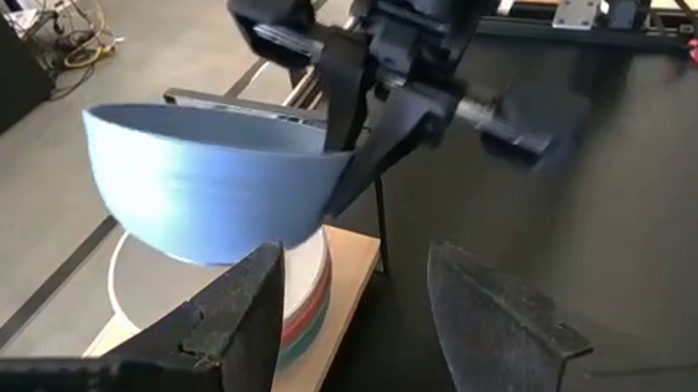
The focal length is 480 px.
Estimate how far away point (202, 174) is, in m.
0.20
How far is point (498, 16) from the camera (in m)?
0.72
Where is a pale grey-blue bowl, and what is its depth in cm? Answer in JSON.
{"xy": [214, 176], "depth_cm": 20.5}
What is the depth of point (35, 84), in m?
2.51
